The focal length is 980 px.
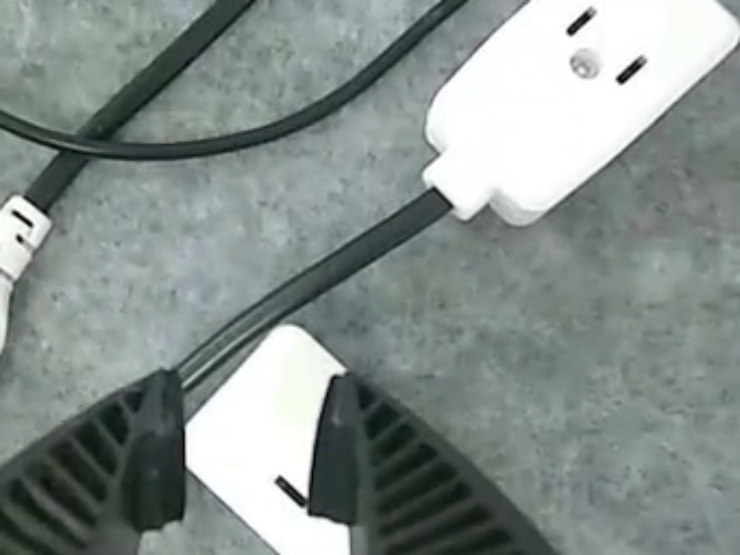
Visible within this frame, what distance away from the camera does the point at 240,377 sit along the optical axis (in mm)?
163

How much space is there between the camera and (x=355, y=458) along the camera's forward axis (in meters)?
0.110

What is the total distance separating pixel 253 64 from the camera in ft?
0.627

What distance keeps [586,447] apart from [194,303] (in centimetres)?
7.6

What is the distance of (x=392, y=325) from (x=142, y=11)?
0.262ft

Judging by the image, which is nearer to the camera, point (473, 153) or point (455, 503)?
point (455, 503)

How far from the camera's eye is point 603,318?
18.7 cm

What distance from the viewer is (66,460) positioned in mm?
105

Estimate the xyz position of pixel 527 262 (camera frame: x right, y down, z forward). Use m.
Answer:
(0.029, -0.003, 0.188)

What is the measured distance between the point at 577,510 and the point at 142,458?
9.9cm

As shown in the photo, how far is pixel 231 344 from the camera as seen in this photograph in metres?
0.180

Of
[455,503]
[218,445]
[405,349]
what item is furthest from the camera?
[405,349]

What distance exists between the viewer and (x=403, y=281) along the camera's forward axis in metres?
0.186

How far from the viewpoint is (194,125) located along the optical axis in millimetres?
189

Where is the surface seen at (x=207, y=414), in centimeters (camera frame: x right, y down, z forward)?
(-2.7, 2.3, 16.1)

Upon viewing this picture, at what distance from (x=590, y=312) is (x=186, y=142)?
82 millimetres

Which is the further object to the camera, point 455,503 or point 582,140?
point 582,140

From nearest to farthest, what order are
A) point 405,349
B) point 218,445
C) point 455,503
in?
point 455,503 < point 218,445 < point 405,349

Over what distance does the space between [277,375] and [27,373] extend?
53 mm

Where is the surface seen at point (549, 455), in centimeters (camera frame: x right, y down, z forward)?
(3.2, 3.2, 18.3)

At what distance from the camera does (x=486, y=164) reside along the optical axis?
171 millimetres

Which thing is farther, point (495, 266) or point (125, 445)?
point (495, 266)

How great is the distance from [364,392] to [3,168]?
10.2 cm
